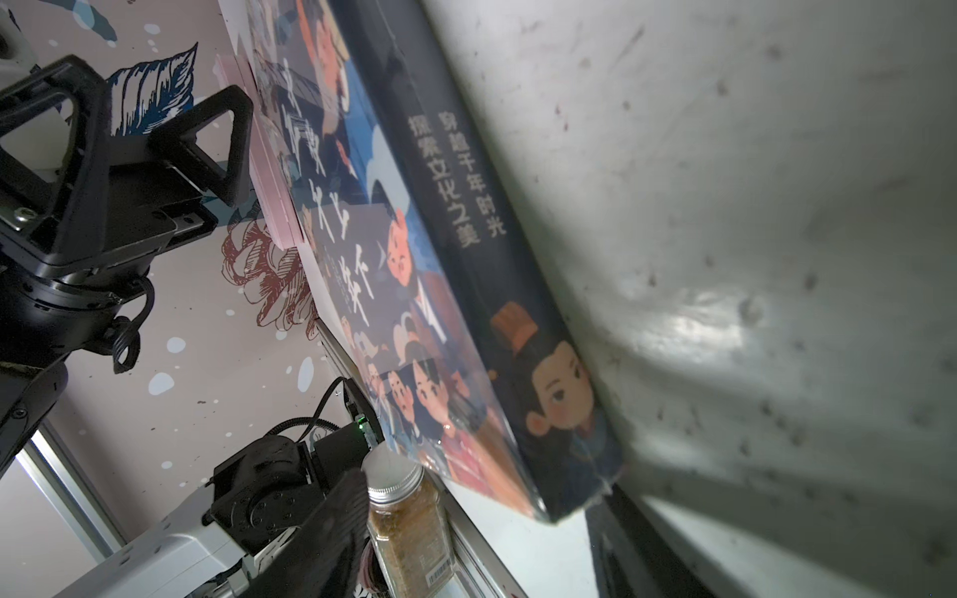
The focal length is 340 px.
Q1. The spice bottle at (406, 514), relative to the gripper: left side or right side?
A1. left

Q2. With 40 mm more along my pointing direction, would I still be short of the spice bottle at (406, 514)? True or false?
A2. true

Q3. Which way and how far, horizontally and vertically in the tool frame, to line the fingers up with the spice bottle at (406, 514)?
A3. left 45 mm / down 139 mm

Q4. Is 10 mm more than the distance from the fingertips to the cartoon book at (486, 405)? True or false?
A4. false

